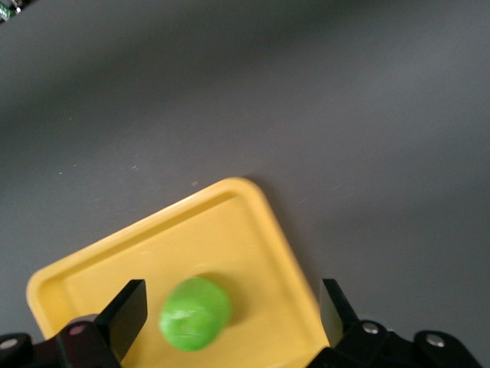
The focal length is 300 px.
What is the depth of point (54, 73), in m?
0.368
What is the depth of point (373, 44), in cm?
32.5
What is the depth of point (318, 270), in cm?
34.8
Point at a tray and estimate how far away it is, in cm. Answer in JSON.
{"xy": [220, 234], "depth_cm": 35.5}
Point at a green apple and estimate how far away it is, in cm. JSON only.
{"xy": [196, 310], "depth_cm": 30.7}
